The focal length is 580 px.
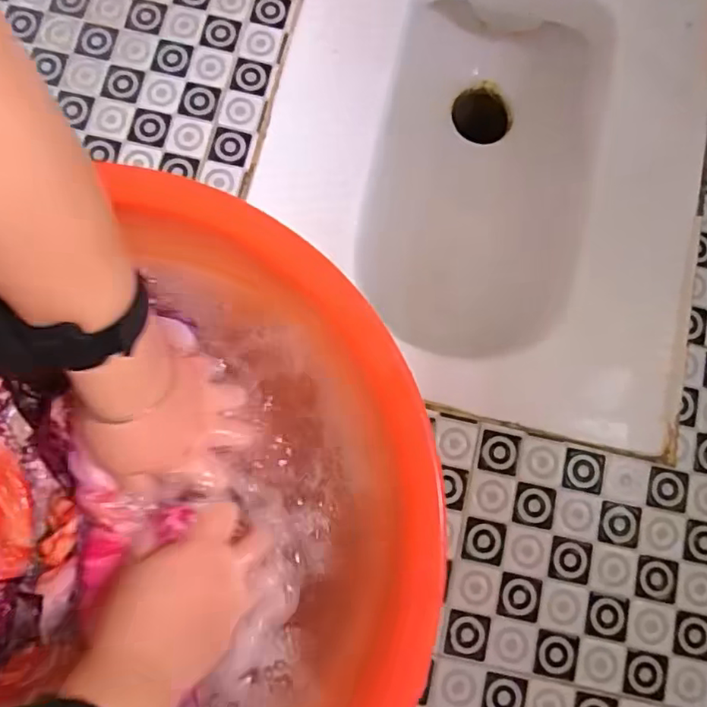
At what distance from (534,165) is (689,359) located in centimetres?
27.7

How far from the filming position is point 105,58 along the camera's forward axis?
55.0 centimetres

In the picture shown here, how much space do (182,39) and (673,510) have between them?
61.5cm

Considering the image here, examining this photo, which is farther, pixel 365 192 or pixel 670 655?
pixel 365 192

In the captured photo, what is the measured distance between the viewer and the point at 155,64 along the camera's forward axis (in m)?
0.547

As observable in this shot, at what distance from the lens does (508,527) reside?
1.561 feet

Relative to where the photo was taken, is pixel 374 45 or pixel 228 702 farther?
pixel 374 45

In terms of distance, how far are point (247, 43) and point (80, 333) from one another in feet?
1.232

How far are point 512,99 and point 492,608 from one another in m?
0.560

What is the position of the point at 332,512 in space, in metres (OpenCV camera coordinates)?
(-0.014, 0.115, 0.428)

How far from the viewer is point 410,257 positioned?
2.174ft

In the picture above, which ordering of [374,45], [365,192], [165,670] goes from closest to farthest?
[165,670], [374,45], [365,192]

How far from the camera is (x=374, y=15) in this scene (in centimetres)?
56.5

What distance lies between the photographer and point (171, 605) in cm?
37.5

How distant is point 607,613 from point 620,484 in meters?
0.103

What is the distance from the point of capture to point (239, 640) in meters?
0.394

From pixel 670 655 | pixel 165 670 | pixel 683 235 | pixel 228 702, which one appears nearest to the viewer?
pixel 165 670

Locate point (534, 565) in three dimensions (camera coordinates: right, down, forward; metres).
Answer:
(0.149, 0.173, 0.471)

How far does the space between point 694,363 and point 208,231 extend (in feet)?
1.377

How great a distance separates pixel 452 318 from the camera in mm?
662

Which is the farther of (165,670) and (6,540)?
(6,540)

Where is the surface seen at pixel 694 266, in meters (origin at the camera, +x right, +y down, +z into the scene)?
(0.313, -0.080, 0.502)

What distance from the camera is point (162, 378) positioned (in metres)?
0.378
